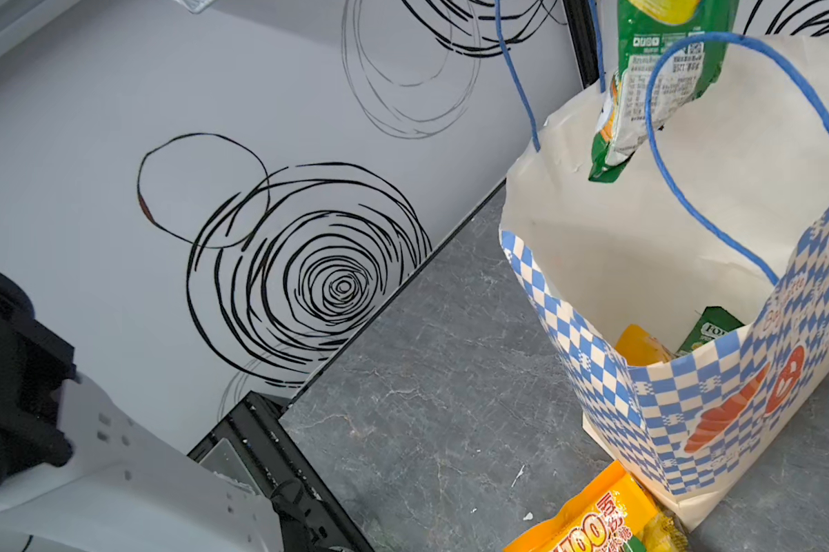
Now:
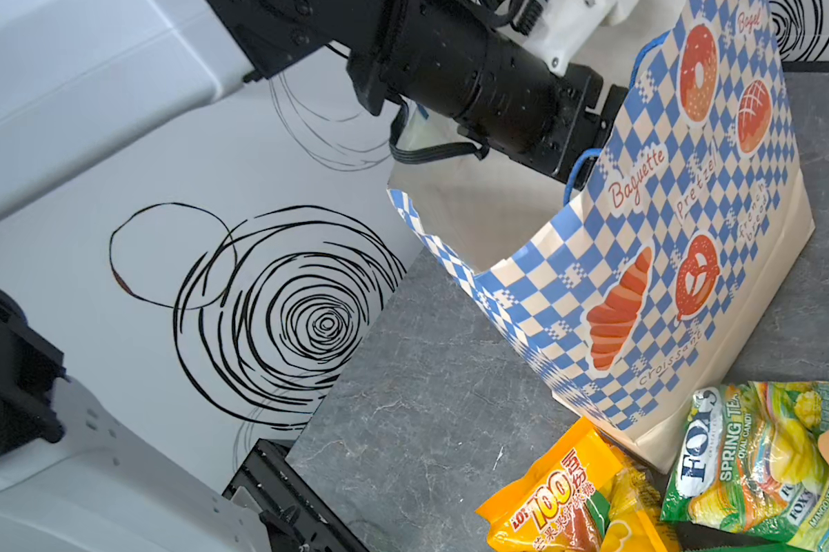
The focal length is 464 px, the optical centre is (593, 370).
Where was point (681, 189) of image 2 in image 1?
[801, 308]
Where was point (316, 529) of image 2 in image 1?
[310, 506]
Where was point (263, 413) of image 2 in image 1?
[260, 365]
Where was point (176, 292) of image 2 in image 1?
[199, 228]
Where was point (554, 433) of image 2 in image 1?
[580, 465]
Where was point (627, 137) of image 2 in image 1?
[790, 269]
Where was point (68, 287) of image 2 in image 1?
[86, 202]
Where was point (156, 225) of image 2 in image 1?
[193, 154]
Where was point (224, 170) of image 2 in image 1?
[276, 112]
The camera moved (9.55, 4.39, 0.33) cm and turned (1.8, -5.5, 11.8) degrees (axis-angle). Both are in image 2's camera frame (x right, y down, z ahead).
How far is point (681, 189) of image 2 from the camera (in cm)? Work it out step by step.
In image 1: (801, 308)
Lens distortion: small, but non-square pixels can throw off triangulation
Depth by eye ≈ 27.7 cm
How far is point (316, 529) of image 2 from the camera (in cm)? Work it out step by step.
In image 1: (310, 506)
Lens distortion: small, but non-square pixels can throw off triangulation
Depth by eye ≈ 56.1 cm
